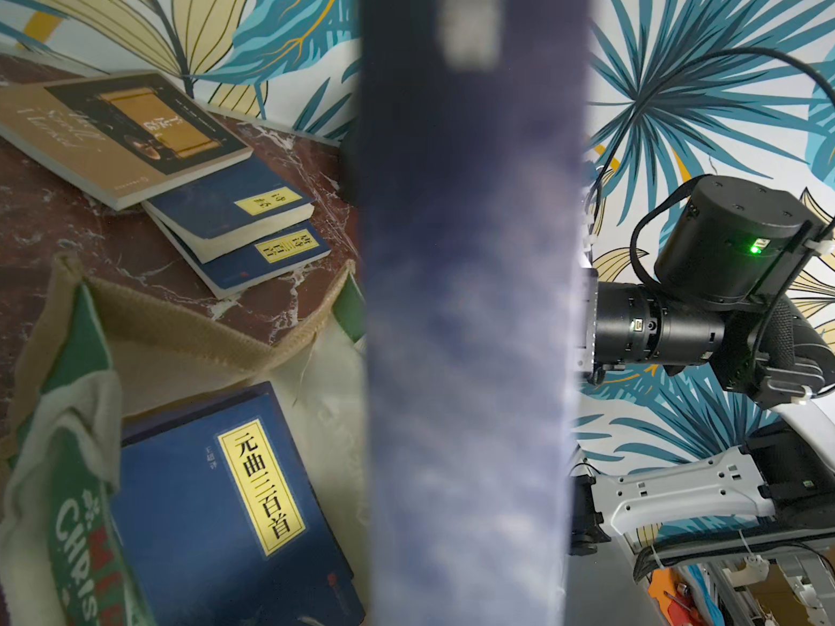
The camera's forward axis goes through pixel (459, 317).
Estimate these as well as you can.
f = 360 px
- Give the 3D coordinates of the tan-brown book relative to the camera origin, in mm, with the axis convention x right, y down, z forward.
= (-382, -196, 399)
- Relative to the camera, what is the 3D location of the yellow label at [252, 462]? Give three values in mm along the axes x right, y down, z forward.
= (-163, 105, 282)
